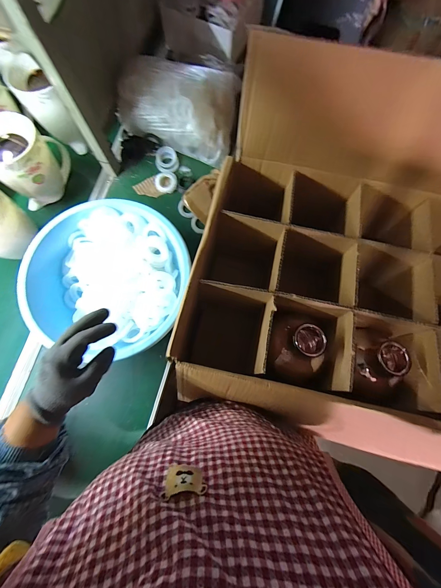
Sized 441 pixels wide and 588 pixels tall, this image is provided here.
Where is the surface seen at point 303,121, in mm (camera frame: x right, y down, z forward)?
(138, -286, 427)

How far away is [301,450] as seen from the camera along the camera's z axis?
0.988 ft

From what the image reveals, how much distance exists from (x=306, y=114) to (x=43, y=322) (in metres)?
0.67

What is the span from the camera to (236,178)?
60.6 cm

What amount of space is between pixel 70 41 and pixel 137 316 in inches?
23.01

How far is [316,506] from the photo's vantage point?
0.747 ft

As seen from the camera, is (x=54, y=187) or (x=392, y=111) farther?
(x=54, y=187)

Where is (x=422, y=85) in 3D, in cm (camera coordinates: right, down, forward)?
(27.4, -28.2, 34.8)

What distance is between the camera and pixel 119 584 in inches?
7.42

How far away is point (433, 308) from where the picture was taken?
1.419 feet

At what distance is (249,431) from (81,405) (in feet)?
1.59

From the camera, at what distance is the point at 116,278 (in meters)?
0.66

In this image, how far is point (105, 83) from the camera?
67.8cm

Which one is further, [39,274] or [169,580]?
[39,274]

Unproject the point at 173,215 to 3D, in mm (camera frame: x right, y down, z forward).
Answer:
(-134, -227, 742)

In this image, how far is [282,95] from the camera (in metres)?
0.39

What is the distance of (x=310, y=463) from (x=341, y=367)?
17.9 cm

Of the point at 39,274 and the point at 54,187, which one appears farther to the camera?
the point at 54,187

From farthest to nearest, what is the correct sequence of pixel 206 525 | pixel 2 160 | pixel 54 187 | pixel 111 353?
pixel 54 187
pixel 2 160
pixel 111 353
pixel 206 525

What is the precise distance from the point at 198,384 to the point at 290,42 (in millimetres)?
484

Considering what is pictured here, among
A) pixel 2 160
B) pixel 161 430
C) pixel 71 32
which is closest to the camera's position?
pixel 161 430

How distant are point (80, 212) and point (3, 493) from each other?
0.54m

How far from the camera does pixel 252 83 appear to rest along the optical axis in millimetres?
370
